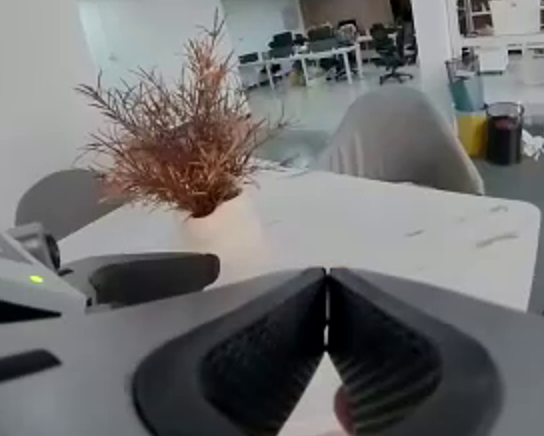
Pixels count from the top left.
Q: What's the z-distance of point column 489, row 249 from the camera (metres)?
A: 0.29
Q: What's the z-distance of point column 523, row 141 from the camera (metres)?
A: 1.41
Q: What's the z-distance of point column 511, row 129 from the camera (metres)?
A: 1.32
